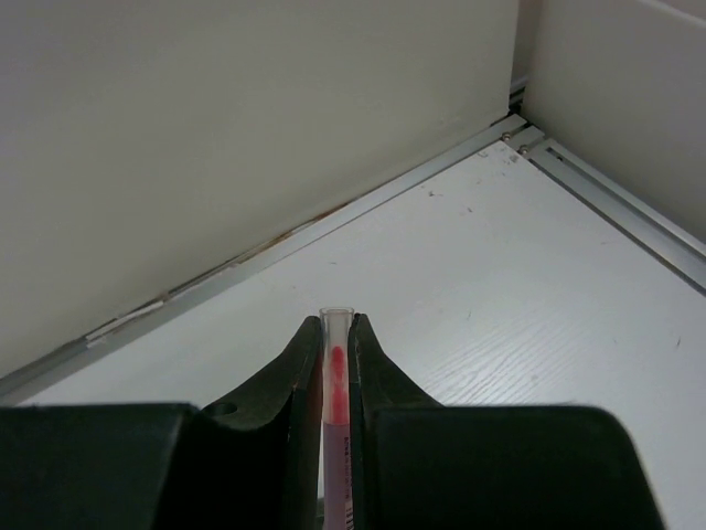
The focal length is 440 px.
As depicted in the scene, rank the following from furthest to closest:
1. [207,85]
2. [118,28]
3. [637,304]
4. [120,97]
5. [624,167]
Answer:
1. [624,167]
2. [637,304]
3. [207,85]
4. [120,97]
5. [118,28]

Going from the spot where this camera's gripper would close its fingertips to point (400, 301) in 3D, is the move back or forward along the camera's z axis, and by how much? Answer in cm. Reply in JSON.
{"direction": "forward", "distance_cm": 25.1}

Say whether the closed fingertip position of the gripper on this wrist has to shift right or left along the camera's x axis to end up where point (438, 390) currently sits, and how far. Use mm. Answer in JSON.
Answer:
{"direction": "right", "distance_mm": 72}

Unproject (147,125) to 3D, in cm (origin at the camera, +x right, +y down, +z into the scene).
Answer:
(-15.8, -10.9, 32.9)

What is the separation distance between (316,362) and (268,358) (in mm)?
300

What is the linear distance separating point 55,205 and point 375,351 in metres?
0.332

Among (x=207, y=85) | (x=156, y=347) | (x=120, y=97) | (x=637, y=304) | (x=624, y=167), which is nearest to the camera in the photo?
(x=120, y=97)

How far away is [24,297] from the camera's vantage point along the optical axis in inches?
14.52

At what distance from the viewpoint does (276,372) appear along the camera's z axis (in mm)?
94

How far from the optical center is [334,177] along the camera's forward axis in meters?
0.460

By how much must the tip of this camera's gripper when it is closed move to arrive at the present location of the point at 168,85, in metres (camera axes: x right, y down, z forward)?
(-0.132, -0.154, 0.169)

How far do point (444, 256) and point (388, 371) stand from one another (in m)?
0.336

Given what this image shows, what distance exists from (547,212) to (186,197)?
34.1 cm

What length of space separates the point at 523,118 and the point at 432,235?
22.3cm

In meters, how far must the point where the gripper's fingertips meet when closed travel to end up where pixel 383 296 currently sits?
0.260

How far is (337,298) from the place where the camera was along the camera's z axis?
16.28 inches

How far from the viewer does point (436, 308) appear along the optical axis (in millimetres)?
390

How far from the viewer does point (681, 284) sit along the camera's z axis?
36.6cm

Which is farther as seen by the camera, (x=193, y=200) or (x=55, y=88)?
(x=193, y=200)

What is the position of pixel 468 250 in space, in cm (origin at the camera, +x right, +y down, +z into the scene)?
(10.9, -1.7, 42.0)

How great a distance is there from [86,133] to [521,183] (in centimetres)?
39.3

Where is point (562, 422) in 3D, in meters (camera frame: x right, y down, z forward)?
(0.016, 0.012, 0.033)

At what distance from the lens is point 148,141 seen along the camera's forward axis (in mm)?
337

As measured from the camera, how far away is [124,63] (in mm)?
295

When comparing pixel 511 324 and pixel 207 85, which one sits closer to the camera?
pixel 207 85

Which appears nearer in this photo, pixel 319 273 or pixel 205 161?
pixel 205 161

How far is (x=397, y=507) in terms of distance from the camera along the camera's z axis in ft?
0.095
